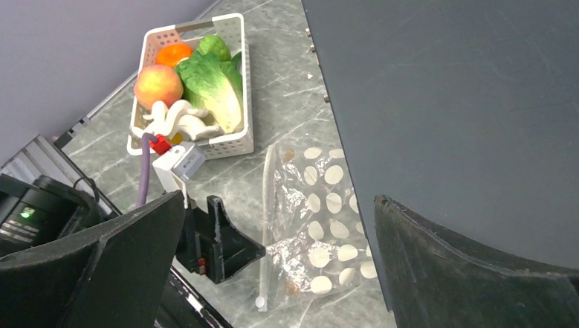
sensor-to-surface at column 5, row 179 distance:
28.8 centimetres.
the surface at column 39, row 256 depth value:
7.4 centimetres.
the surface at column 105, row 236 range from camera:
9.0 centimetres.
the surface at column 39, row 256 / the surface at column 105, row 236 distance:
1.7 centimetres.
